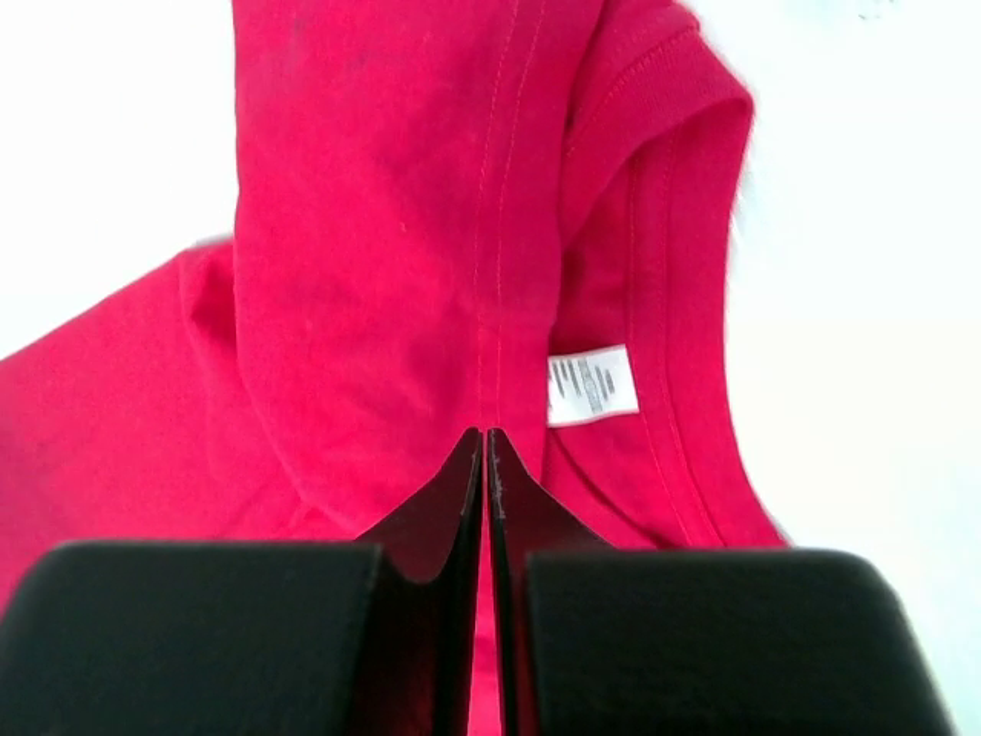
**Find: distance between gripper tips and the crimson cloth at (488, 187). Report lengths in inches.**
approx. 2.8 in

